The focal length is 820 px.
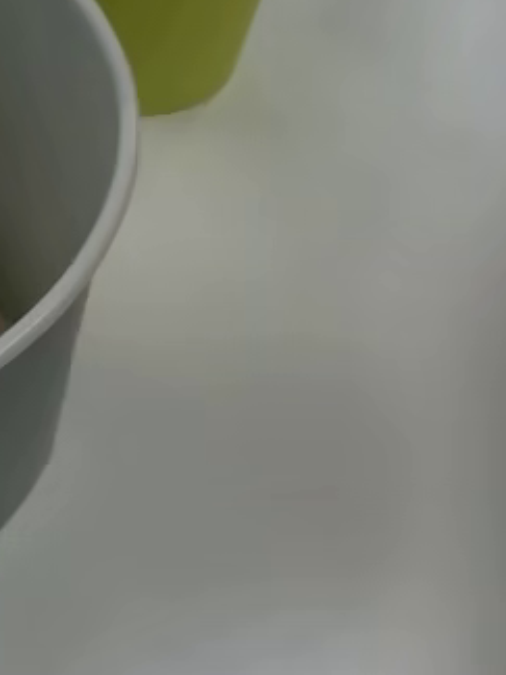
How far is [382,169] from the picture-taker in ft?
1.85

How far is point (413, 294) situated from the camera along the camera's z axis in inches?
20.44

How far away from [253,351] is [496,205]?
0.22 meters

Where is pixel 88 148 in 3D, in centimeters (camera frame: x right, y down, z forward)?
(-5.6, -6.4, 28.3)

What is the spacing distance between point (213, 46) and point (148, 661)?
0.36 meters

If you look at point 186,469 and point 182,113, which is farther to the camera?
point 182,113

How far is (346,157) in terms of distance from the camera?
0.56 m

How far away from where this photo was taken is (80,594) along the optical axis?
1.305 feet

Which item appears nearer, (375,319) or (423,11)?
(375,319)

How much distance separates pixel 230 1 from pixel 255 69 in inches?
4.19

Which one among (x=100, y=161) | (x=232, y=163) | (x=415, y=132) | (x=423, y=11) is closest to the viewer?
(x=100, y=161)

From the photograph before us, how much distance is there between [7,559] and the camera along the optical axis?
39.9 cm

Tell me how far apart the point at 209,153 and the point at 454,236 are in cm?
17.4

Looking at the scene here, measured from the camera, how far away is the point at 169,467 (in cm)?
43.5

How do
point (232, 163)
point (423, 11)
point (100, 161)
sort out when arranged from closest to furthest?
point (100, 161), point (232, 163), point (423, 11)

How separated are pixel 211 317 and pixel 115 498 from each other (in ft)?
0.40

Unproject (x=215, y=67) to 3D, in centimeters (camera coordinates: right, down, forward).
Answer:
(-2.4, -17.6, 53.5)

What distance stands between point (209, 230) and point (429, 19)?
289mm

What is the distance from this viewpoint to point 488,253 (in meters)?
0.55

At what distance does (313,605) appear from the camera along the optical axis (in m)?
0.42

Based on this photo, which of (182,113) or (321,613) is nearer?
(321,613)

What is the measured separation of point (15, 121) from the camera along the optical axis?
12.91 inches

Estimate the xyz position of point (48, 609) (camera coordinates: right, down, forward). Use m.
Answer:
(-0.096, 0.128, 0.392)
